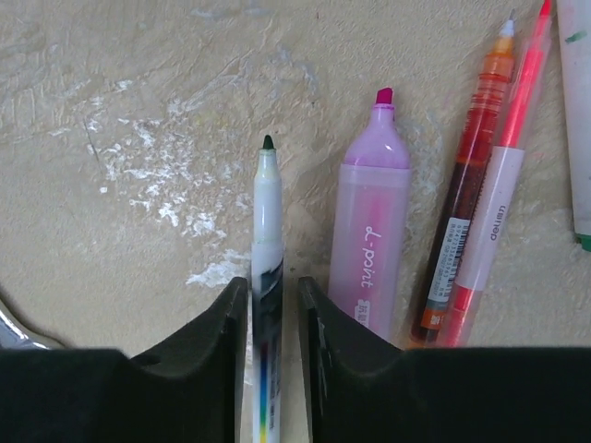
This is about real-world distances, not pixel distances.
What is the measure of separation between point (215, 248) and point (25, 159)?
0.084m

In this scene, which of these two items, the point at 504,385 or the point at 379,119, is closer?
the point at 504,385

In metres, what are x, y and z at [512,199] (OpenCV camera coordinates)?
(0.074, -0.007, 0.140)

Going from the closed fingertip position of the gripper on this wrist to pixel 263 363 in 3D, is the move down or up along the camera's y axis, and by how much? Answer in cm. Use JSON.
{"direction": "down", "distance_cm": 2.1}

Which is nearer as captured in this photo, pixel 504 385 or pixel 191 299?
pixel 504 385

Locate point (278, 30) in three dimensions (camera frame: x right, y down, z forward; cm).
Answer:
(-0.6, -6.5, 13.7)

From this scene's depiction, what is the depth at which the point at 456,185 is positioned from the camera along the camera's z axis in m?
0.134

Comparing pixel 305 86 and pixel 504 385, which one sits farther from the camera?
pixel 305 86

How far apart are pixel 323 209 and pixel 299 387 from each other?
7.3 cm

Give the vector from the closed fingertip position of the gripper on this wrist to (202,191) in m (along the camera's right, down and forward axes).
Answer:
(-0.027, -0.039, 0.001)

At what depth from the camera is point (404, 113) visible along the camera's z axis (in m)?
0.138

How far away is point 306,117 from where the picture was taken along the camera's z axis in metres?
0.141

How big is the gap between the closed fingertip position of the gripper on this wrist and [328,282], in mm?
21

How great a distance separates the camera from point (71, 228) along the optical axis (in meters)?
0.156

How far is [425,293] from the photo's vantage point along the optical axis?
0.143 meters

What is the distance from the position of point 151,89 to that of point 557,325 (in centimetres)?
16.9

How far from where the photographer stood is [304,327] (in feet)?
0.433

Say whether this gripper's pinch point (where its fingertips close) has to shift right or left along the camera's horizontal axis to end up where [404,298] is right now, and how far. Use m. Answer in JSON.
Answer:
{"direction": "right", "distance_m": 0.048}

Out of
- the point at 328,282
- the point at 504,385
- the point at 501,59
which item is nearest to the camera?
the point at 504,385

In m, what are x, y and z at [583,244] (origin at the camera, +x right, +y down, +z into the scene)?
(0.096, 0.008, 0.136)

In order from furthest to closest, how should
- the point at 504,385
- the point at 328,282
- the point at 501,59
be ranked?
1. the point at 328,282
2. the point at 501,59
3. the point at 504,385

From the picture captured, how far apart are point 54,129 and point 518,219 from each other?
173 mm

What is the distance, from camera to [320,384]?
8.8 cm

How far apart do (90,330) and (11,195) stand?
0.064 m

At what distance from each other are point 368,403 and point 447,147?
0.365 ft

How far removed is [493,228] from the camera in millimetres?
133

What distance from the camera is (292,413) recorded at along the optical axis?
0.162m
